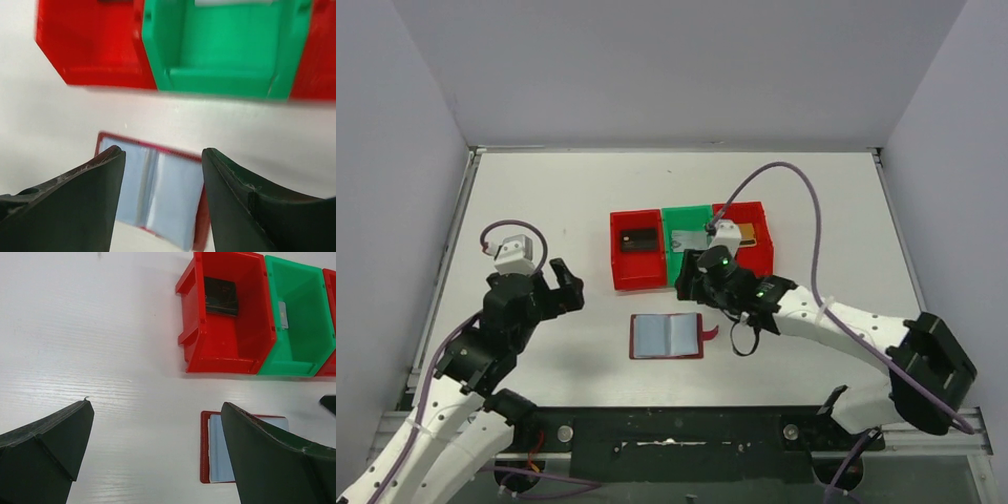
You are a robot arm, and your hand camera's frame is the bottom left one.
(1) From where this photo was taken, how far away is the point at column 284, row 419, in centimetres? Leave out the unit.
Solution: 39.6
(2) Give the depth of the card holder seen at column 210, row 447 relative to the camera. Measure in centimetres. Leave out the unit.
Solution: 33.6
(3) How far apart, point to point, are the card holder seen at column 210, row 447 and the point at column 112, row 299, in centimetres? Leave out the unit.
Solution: 26.4
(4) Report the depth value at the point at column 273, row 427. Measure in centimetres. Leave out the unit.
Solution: 9.8
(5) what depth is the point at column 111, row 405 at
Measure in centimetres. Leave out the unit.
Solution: 30.8
